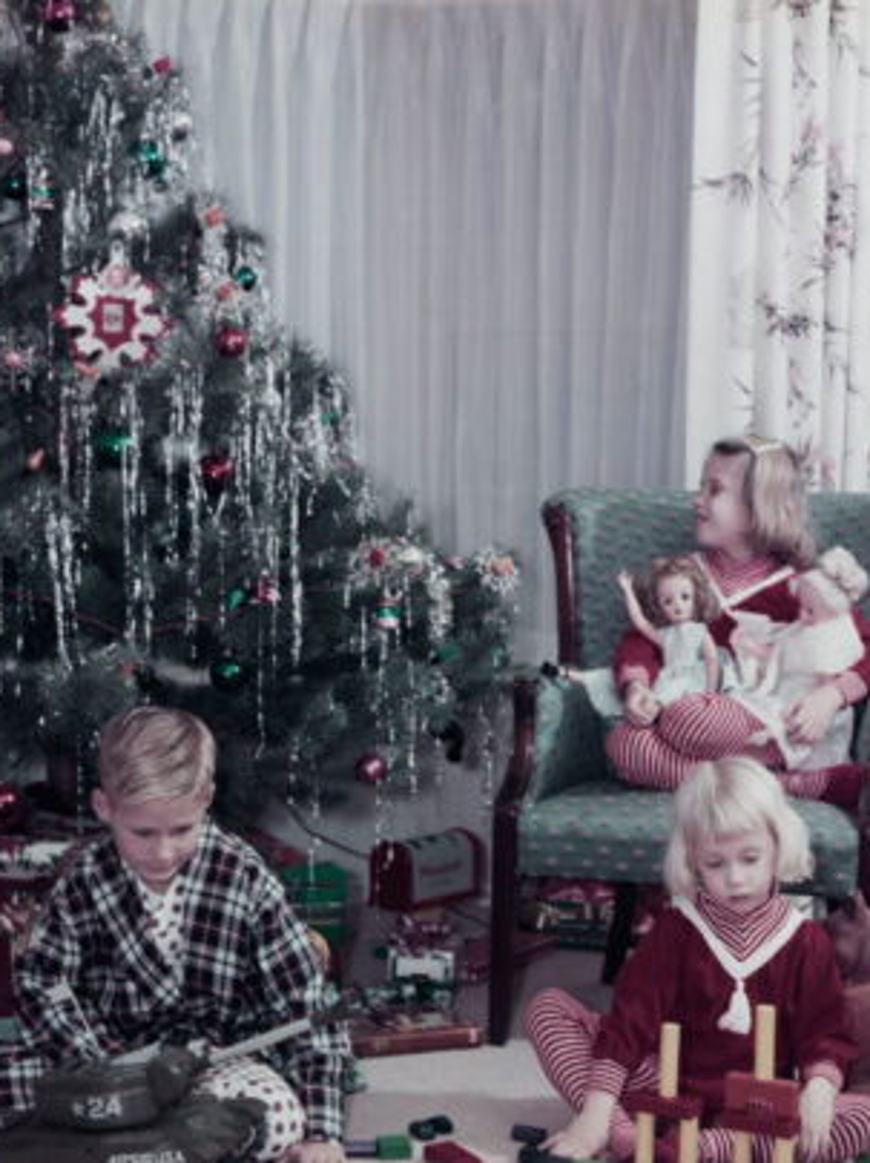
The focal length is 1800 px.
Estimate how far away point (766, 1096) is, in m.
2.492
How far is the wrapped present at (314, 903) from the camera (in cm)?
406.6
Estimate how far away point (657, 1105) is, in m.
2.614
